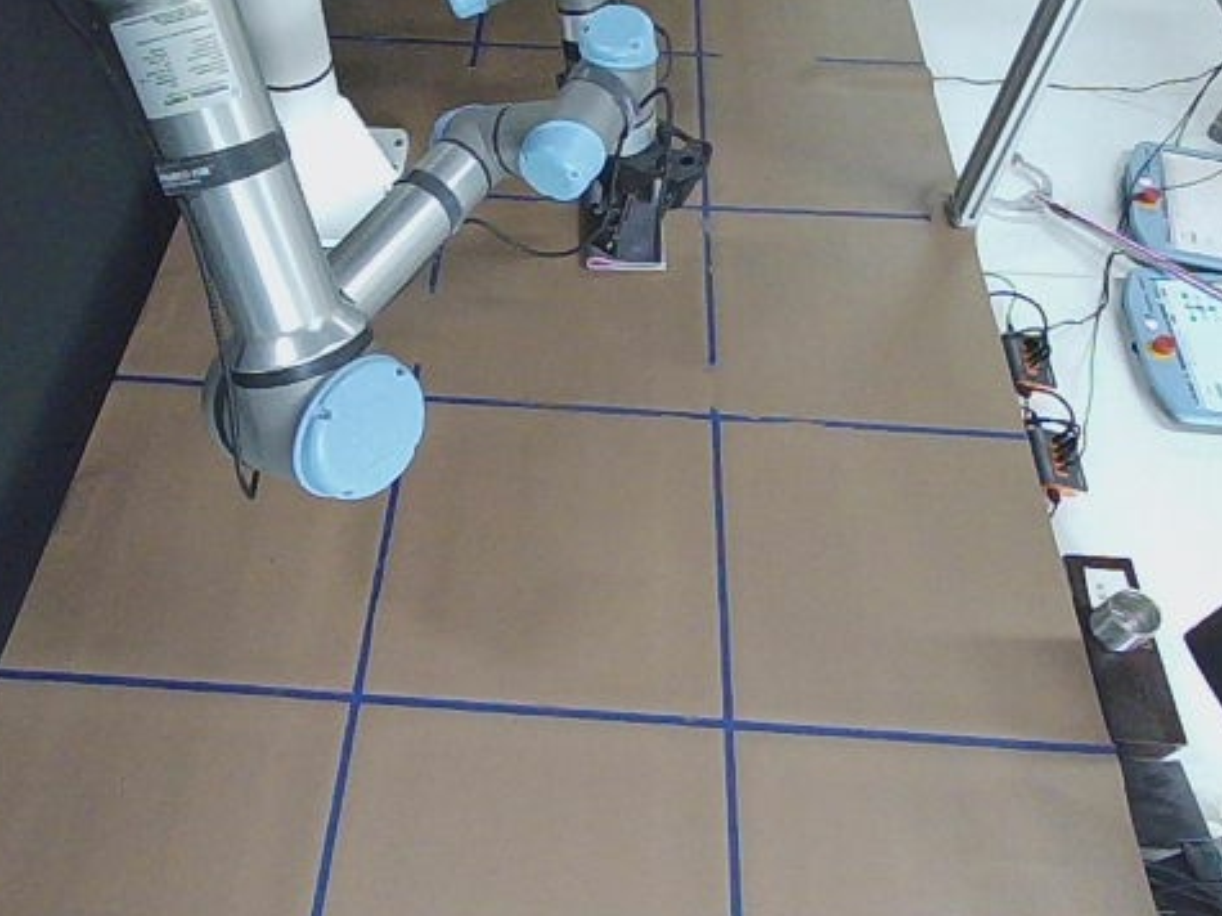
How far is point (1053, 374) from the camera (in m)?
1.383
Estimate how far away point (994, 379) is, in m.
1.269
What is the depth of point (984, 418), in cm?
123.3
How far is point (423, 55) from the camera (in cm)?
169.7
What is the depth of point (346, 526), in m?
1.143
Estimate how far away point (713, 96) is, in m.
1.624
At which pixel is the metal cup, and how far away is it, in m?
(1122, 621), 1.079 m
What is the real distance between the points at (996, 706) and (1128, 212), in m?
0.998
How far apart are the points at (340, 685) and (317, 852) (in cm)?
16.9
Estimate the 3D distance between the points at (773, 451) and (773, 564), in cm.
16.2
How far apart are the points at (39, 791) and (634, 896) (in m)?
0.606
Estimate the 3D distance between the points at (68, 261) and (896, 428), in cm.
113.9
